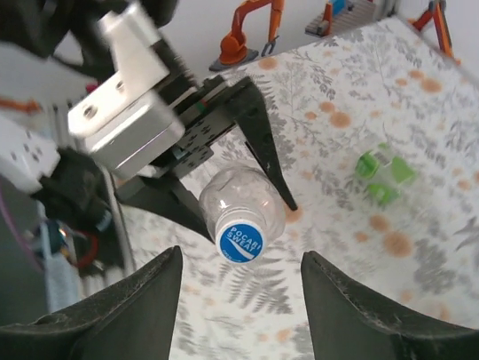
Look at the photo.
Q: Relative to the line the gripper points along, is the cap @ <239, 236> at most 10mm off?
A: No
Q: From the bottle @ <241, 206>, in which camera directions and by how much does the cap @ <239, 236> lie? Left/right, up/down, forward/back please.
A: 1mm left, 17mm down, 21mm back
